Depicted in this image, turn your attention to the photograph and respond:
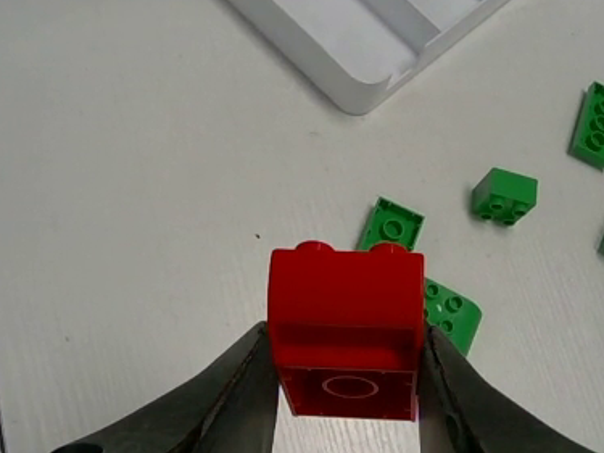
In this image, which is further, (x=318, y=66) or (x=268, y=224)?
(x=318, y=66)

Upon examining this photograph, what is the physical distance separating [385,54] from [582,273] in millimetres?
205

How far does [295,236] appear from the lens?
38.8 cm

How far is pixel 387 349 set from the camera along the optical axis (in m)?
0.129

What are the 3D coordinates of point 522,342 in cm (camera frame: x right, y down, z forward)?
(14.0, 7.3, 38.3)

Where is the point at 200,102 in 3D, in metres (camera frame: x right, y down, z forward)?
(-0.063, -0.078, 0.415)

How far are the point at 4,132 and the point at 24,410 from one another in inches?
6.31

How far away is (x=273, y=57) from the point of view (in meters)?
0.437

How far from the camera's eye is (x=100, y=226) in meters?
0.373

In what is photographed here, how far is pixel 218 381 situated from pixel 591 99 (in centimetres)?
43.6

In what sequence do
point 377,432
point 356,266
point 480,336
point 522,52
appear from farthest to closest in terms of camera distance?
point 522,52 → point 480,336 → point 377,432 → point 356,266

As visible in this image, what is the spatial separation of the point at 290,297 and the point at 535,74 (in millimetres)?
410

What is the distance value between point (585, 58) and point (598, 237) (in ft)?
0.511

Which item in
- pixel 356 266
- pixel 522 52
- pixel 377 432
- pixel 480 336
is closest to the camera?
pixel 356 266

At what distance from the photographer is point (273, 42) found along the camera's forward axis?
0.439 m

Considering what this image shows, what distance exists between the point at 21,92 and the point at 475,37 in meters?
0.313

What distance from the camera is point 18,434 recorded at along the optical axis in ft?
1.063

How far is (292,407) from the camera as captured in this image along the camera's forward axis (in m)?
0.156

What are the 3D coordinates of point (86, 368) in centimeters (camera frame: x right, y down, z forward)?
(-11.3, 7.5, 34.1)

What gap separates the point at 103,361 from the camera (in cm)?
34.4

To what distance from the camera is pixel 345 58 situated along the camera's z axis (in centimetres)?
44.3

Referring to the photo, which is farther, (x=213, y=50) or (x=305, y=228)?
(x=213, y=50)

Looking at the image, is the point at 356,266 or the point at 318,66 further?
the point at 318,66
